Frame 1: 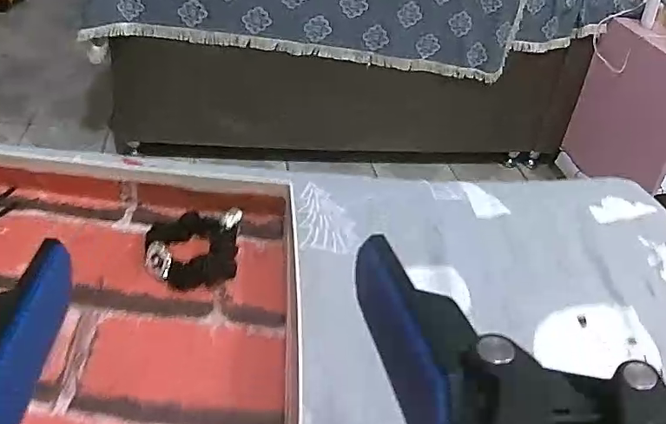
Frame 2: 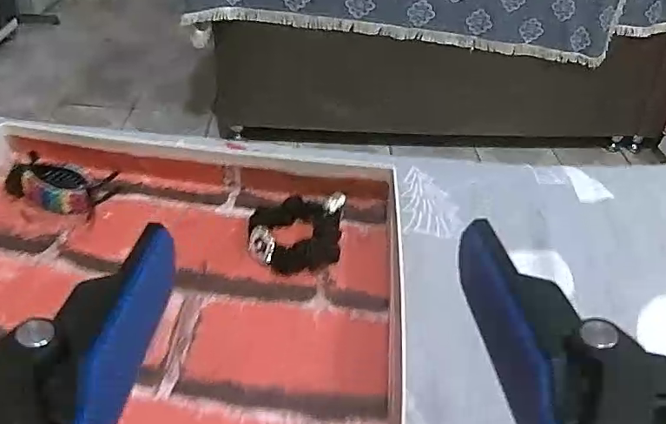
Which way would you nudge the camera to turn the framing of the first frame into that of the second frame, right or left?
left
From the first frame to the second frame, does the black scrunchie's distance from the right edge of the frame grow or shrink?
shrink
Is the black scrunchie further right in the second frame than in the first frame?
yes
